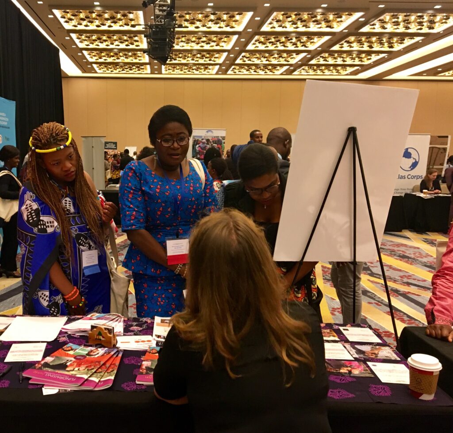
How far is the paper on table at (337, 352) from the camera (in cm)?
138.6
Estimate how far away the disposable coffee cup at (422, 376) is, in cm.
112.1
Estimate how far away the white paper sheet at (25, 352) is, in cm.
132.6
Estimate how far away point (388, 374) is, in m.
1.268
